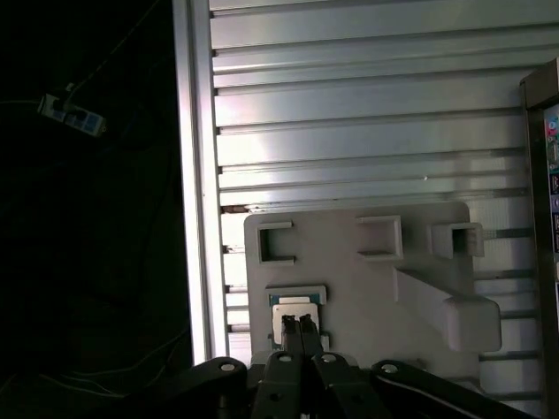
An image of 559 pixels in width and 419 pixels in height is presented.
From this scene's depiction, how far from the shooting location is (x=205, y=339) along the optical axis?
348mm

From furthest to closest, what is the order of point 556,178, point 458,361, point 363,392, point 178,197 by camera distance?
point 178,197 → point 458,361 → point 556,178 → point 363,392

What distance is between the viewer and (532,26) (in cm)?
33.9

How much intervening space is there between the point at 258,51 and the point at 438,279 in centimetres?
28.7

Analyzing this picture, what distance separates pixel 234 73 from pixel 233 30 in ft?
0.146

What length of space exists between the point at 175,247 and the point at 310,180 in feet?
3.080

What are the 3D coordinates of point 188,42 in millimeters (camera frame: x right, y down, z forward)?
(-92, -170, 357)

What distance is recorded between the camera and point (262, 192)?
1.153 feet

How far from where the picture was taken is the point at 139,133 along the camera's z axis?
3.956 feet

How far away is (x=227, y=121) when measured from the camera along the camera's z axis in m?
0.354

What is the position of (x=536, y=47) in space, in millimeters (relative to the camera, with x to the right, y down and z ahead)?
(248, -157, 339)

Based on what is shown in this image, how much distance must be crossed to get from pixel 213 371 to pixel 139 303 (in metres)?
1.213

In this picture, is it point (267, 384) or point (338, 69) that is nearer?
point (267, 384)

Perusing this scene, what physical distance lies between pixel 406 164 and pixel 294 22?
0.181m

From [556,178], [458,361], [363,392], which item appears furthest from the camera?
[458,361]

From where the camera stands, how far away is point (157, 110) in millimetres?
1206

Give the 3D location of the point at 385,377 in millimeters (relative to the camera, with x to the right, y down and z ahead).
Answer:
(32, 51, 106)

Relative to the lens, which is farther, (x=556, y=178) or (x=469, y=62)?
(x=469, y=62)

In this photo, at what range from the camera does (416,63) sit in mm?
346

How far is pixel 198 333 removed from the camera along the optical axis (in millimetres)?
349

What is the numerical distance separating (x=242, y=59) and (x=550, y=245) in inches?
13.48

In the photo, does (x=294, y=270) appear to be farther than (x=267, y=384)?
Yes

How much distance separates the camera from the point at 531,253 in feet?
1.097
